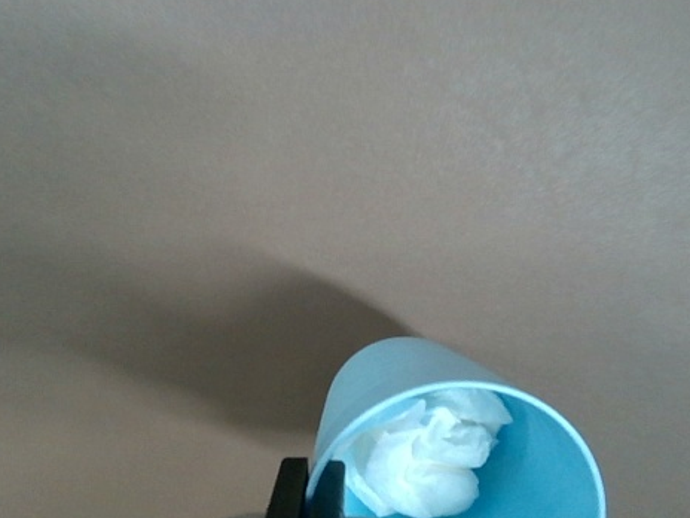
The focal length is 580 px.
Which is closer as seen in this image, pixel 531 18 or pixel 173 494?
pixel 531 18

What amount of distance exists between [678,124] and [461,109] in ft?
0.274

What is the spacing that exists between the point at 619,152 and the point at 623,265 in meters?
0.045

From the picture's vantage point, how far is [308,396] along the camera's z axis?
238 mm

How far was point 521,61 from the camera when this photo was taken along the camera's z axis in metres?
0.209

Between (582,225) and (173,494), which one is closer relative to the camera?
(582,225)

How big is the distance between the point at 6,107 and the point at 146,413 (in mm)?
126

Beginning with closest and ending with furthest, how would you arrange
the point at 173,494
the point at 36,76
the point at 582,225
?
the point at 36,76 → the point at 582,225 → the point at 173,494

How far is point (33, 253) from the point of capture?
0.217 metres

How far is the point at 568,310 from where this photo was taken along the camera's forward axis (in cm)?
23.5

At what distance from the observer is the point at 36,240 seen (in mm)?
215

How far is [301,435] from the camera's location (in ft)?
0.796

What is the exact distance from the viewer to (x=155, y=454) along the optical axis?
241 mm

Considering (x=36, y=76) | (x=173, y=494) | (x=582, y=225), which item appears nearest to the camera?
(x=36, y=76)

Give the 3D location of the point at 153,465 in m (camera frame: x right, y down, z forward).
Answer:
(-0.082, 0.089, 0.242)

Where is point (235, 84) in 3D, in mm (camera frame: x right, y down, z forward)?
(-38, -61, 206)

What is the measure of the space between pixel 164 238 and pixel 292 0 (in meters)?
0.096

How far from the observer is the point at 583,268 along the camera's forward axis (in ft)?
0.756

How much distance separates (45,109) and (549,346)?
212mm

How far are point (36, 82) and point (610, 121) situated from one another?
0.206 metres

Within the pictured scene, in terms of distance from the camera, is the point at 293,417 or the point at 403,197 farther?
the point at 293,417

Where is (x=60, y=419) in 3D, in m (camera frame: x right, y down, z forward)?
(-0.118, 0.066, 0.235)

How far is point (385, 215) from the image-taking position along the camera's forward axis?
8.68 inches
